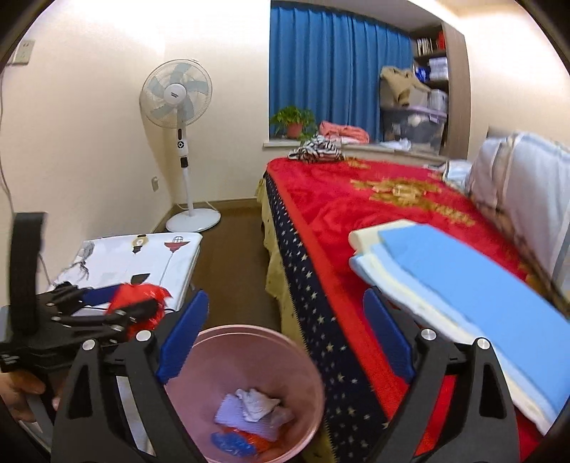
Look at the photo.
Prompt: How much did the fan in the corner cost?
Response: I can't tell what the fan cost from a photo.

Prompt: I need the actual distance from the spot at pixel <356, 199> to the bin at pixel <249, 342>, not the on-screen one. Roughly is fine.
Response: That's roughly 39 centimeters.

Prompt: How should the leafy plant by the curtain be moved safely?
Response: Hold it by its pot and keep it upright so that the soil doesn't spill.

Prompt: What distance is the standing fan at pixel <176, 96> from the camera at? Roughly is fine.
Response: About 92 centimeters from the camera.

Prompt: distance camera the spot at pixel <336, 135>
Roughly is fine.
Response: 160 centimeters from the camera.

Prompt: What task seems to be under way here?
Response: Sorting cloth items into a tub

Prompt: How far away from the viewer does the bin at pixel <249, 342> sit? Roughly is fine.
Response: Its depth is about 35 centimeters.

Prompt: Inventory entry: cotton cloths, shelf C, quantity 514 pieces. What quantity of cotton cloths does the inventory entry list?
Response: The entry lists 514 pieces.

